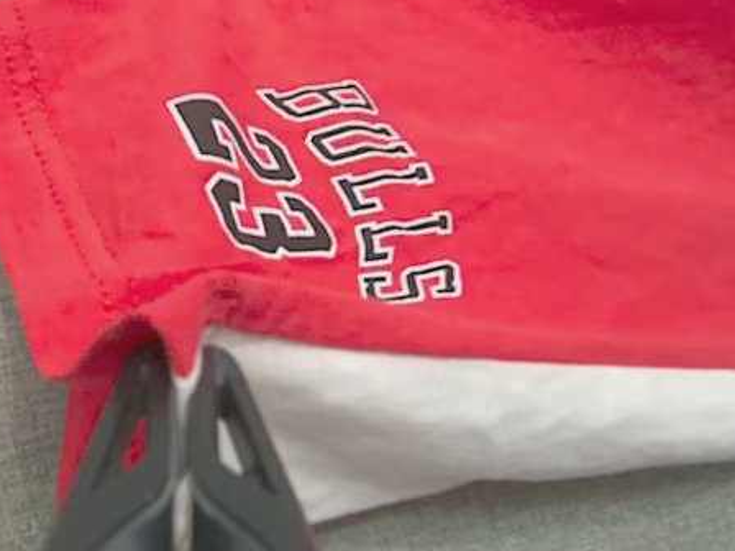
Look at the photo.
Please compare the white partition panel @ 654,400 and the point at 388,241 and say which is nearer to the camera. I don't see a white partition panel.
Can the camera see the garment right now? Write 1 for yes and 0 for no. 1
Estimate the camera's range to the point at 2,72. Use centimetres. About 13.8 centimeters.
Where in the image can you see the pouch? I don't see the pouch anywhere in the frame.
